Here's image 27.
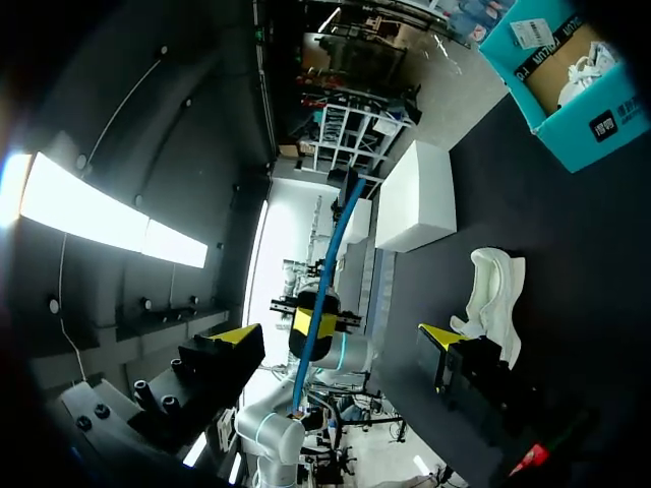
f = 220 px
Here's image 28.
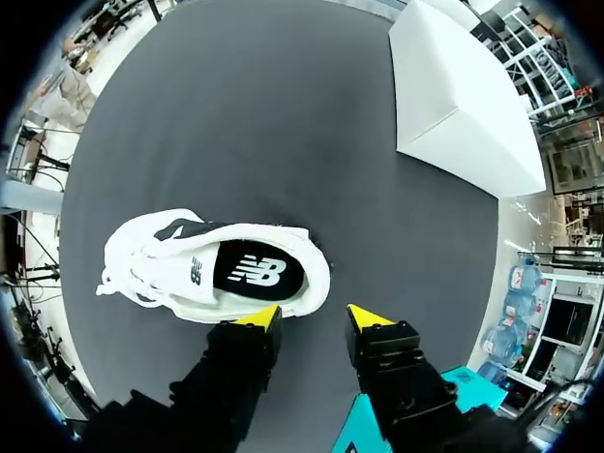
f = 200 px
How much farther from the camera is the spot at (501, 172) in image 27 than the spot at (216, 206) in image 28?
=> 6.1 inches
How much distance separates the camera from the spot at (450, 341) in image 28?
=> Around 10.6 inches
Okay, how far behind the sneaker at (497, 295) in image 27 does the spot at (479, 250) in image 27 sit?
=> Around 1.8 inches
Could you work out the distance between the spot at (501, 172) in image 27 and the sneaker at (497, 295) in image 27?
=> Around 12.2 inches
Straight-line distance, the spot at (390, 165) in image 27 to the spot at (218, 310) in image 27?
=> Around 185.4 inches
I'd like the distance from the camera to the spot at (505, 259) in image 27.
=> Around 12.4 inches
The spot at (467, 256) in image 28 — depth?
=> Around 11.0 inches
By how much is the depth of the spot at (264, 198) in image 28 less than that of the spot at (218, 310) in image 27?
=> 150.8 inches
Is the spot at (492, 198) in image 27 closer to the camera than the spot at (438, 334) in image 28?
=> No
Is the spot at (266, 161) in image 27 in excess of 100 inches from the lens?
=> Yes
